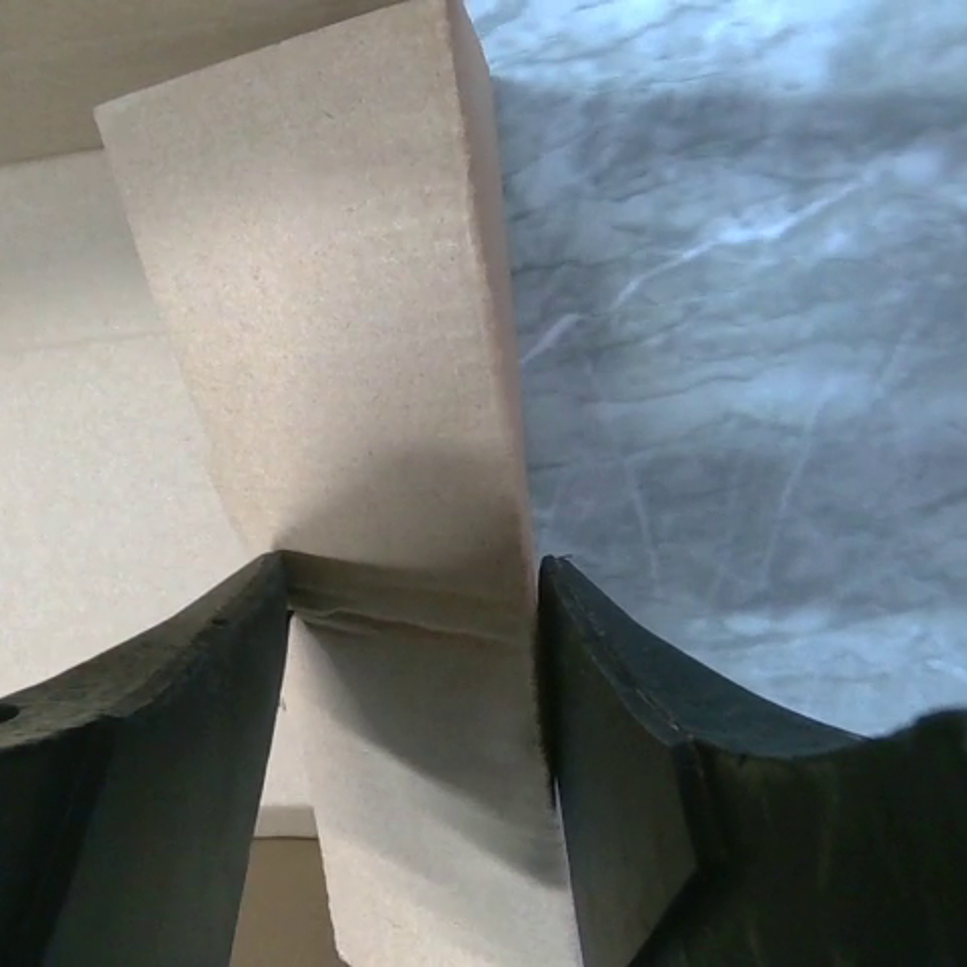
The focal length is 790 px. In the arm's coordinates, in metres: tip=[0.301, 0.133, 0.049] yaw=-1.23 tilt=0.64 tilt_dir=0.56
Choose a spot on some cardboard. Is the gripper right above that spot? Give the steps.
Cardboard: pixel (311, 182)
Where the gripper would land: (411, 577)
Gap right in the image ≈ -0.010 m
Gap up in the image ≈ 0.068 m
Image right, in the arm's axes = (cos(yaw), sin(yaw)) = (cos(-1.23), sin(-1.23)) = (0.334, -0.942)
Image up, in the arm's axes = (-sin(yaw), cos(yaw)) = (0.942, 0.334)
Move = gap right × image right + gap up × image up = -0.010 × (0.334, -0.942) + 0.068 × (0.942, 0.334) = (0.061, 0.032) m
Goal = tip + move = (0.301, 0.133) + (0.061, 0.032) = (0.362, 0.165) m
Length of the move = √(0.061² + 0.032²) = 0.069 m
Lined up (within 0.02 m)? 0.069 ≥ 0.02, so no
